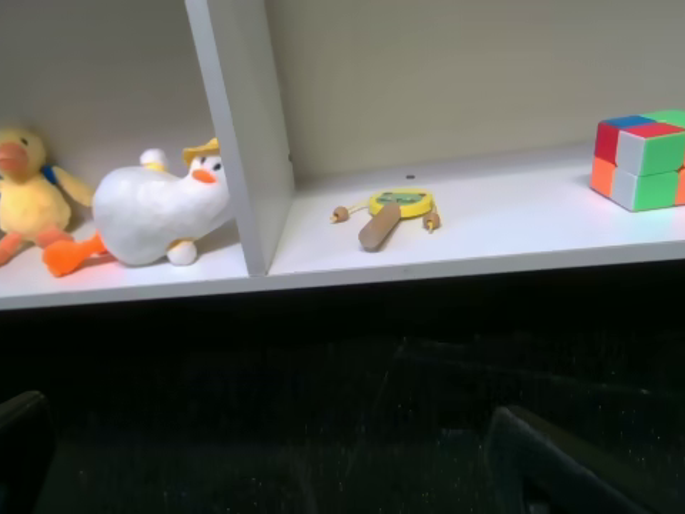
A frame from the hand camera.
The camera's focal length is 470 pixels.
> What do the fingertips have to move, sideways, up/down and forward/back, to reach the colour cube? Use a full sentence.
For the jaws to reach the colour cube, they need to travel 9.2 inches to the right, 0.0 inches up and 8.4 inches forward.
